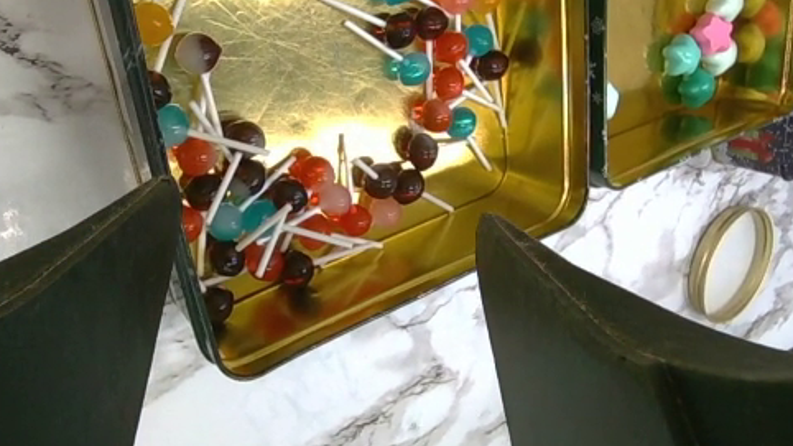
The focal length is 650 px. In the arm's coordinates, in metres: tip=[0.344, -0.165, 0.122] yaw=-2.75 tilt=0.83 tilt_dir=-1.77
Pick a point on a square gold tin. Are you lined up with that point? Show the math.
Square gold tin: at (295, 73)
Going straight down, the gripper lands at: (197, 156)
Error right in the image: about 0.043 m
Error up in the image: about 0.026 m
Image right, in the arm's axes = (cos(yaw), sin(yaw)) = (cos(-2.75), sin(-2.75)) = (-0.924, -0.382)
Image up, in the arm's axes = (-sin(yaw), cos(yaw)) = (0.382, -0.924)
Move = error right * image right + error up * image up = 0.043 * (-0.924, -0.382) + 0.026 * (0.382, -0.924) = (-0.030, -0.040) m
New position = tip + move = (0.344, -0.165) + (-0.030, -0.040) = (0.314, -0.205) m
Length of the move = sqrt((-0.030)^2 + (-0.040)^2) = 0.050 m
Lined up (within 0.02 m)? 0.050 >= 0.02, so no
